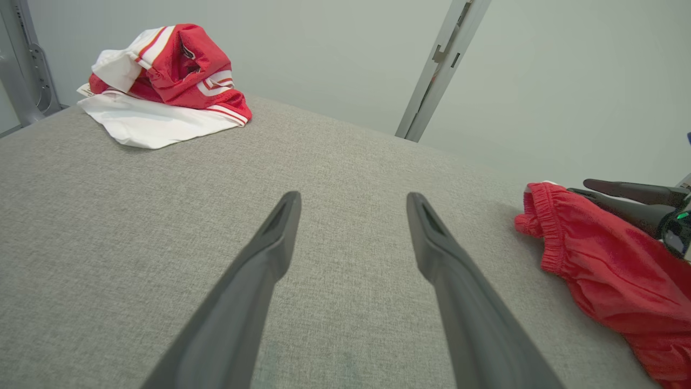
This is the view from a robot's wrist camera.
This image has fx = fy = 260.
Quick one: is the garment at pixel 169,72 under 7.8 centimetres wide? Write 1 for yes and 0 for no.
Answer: 0
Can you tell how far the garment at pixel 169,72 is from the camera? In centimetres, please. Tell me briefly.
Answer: The garment at pixel 169,72 appears at a camera distance of 27.6 centimetres.
